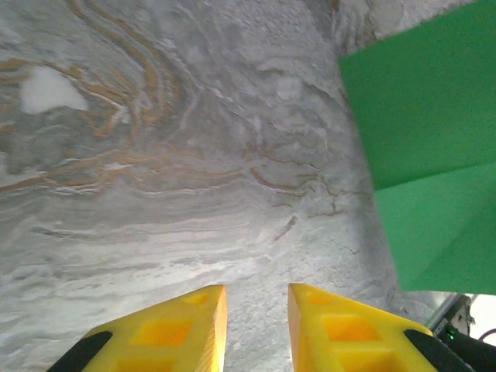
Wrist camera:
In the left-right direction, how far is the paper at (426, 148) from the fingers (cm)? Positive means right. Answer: 12.2
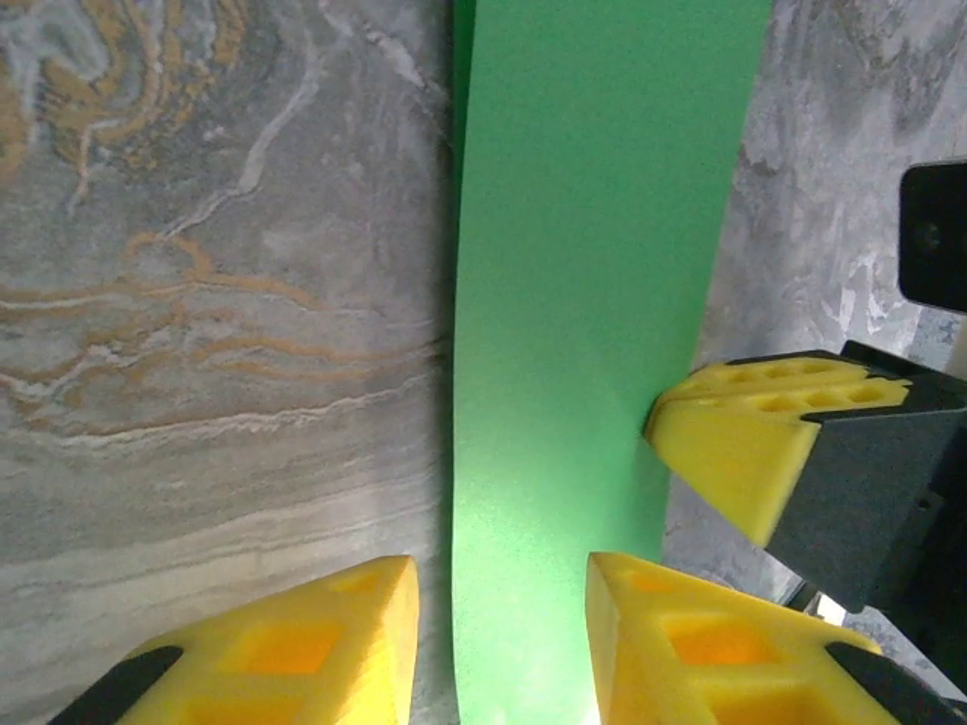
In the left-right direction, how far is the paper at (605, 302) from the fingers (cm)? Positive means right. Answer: 2.4
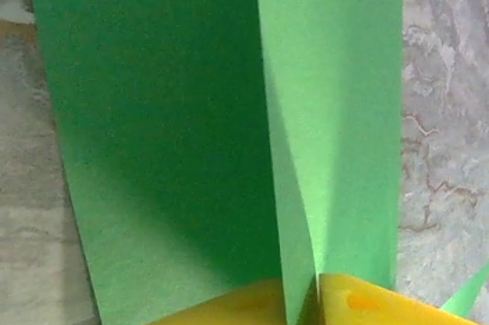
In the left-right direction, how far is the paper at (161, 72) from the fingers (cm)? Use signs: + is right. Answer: -2.4
